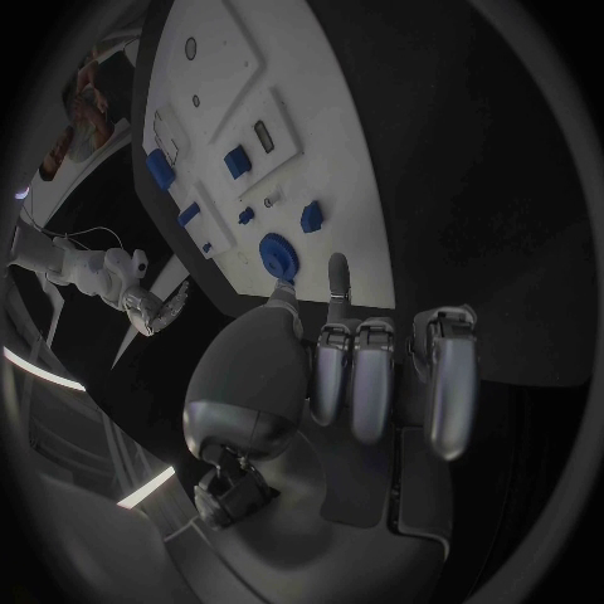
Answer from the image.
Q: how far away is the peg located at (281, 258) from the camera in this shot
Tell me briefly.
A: Around 21cm.
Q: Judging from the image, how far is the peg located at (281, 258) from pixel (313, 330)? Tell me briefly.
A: roughly 16cm
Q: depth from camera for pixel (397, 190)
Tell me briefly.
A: About 11cm from the camera.
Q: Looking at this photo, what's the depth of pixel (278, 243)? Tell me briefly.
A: Maybe 20cm.
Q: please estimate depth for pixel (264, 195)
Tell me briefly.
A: Depth: 18cm.
